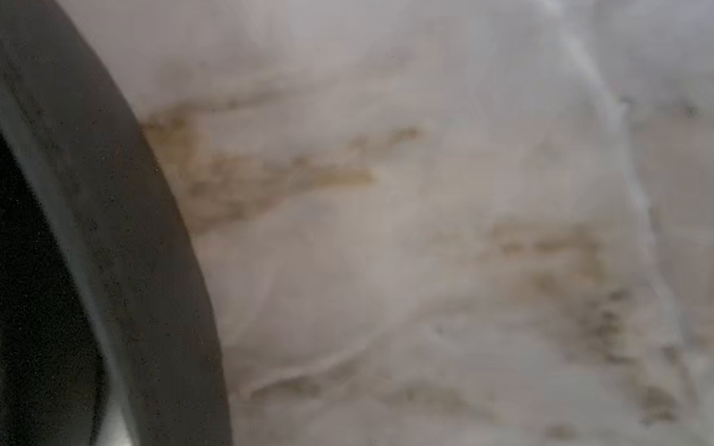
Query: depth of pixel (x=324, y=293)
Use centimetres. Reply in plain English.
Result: I'd estimate 8.5cm.
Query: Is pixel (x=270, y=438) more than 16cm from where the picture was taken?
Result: no
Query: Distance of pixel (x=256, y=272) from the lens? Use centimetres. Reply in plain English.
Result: Maybe 8.5cm.
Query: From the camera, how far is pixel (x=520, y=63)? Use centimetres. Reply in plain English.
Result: Close to 8.3cm.
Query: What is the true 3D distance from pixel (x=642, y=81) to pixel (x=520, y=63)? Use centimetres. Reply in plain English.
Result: Close to 1.4cm.
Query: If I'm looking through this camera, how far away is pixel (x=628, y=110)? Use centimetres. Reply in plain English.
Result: I'd estimate 8.4cm.
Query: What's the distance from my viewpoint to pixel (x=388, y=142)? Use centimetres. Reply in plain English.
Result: About 8.4cm.
